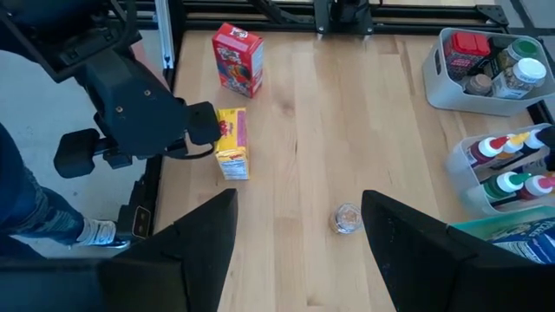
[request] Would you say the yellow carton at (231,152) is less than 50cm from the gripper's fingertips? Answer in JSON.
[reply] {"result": true}
